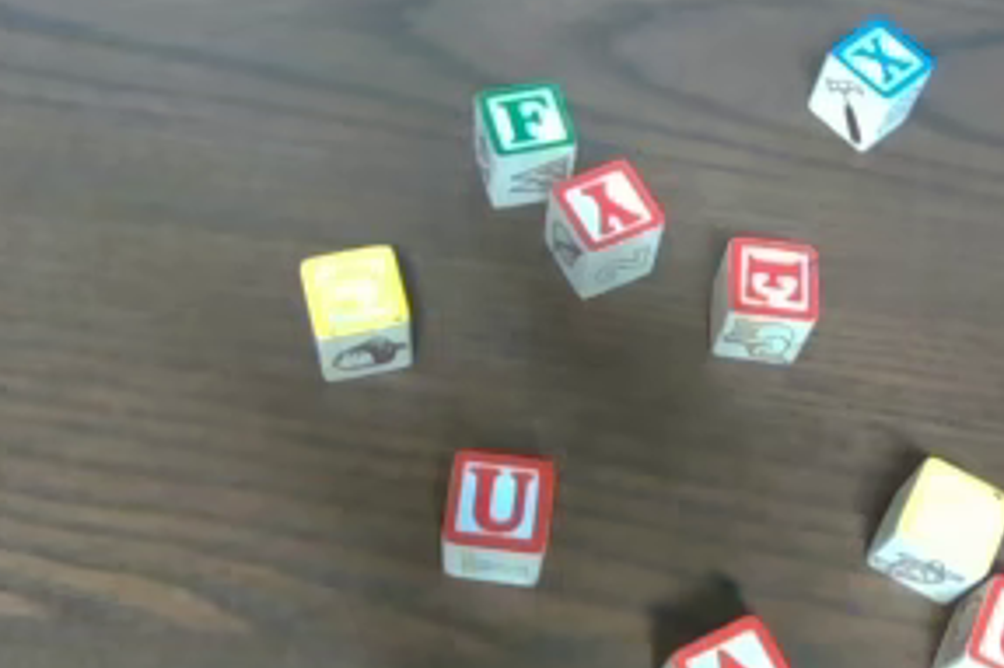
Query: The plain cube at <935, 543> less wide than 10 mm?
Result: No
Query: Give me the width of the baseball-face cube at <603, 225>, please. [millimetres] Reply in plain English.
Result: A gripper closing on the baseball-face cube at <603, 225> needs an opening of about 39 mm.
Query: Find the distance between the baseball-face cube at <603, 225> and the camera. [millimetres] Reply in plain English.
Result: The image puts the baseball-face cube at <603, 225> at a depth of 380 mm.
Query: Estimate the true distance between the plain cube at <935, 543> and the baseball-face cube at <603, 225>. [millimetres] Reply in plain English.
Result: The plain cube at <935, 543> and the baseball-face cube at <603, 225> sit about 148 mm from each other.
